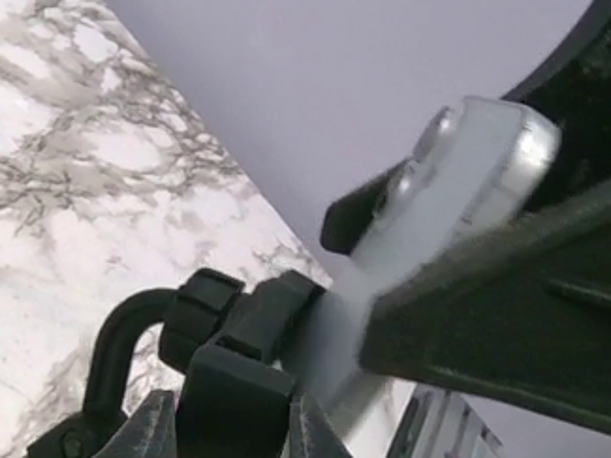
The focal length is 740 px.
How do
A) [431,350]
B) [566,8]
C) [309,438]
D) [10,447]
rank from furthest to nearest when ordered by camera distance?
[566,8]
[10,447]
[431,350]
[309,438]

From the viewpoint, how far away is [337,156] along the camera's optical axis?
0.722 meters

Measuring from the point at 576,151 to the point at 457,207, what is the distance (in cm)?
8.4

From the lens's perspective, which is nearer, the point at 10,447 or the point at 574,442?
the point at 10,447

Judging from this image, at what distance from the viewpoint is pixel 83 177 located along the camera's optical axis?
1.743ft

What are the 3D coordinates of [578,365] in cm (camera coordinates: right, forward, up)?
(5.0, 13.7, -2.5)

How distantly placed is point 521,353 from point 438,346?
0.051 ft

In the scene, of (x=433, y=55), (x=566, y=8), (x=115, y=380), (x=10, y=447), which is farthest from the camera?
(x=433, y=55)

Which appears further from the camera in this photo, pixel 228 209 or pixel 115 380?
pixel 228 209

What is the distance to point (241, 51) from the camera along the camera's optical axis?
0.726 meters

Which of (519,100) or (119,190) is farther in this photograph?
(119,190)

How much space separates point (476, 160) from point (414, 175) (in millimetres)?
38

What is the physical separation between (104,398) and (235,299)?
47 mm

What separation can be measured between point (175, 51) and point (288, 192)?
17.8 centimetres

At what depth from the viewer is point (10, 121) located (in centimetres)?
50.9

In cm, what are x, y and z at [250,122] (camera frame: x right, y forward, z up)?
(-5.4, 74.0, 10.3)

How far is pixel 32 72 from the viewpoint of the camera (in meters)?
0.565

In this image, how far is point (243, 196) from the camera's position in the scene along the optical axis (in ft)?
2.281

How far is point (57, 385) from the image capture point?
396 millimetres

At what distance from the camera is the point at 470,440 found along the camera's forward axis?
2.411 feet

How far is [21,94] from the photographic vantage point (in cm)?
53.6

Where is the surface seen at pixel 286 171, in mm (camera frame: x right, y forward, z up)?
(-19, 740, 55)

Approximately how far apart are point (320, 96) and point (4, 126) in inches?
12.16
